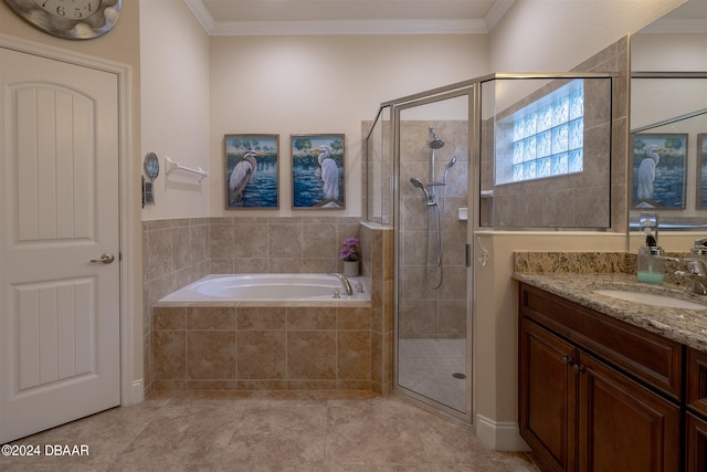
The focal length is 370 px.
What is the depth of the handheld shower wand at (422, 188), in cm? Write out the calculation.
Opposite edges: (413, 177), (434, 206)
Actual size ≈ 24.4 cm
Size in pixels = √((434 - 413)² + (206 - 177)²) = 36 px
Distance = focal length · actual size / size in pixels = 370 · 24.4 / 36 = 250.8 cm
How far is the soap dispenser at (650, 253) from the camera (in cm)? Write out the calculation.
Opposite edges: (649, 229), (646, 283)
Actual size ≈ 23.1 cm
Size in pixels = √((649 - 646)² + (283 - 229)²) = 54 px
Distance = focal length · actual size / size in pixels = 370 · 23.1 / 54 = 158.3 cm
